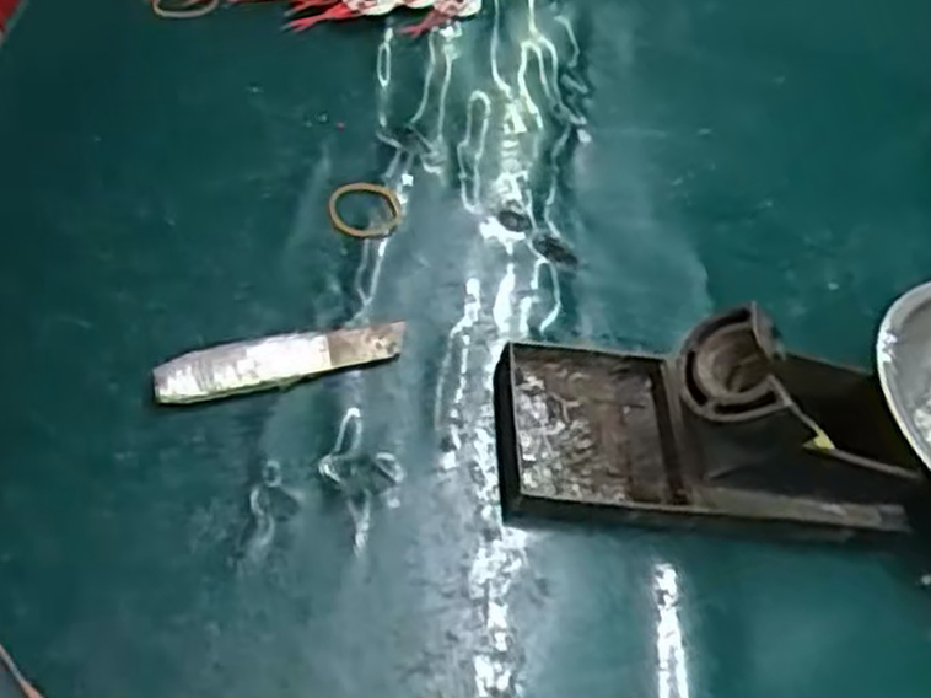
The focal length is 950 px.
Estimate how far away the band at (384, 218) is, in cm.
44.3
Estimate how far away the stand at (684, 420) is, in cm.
35.2
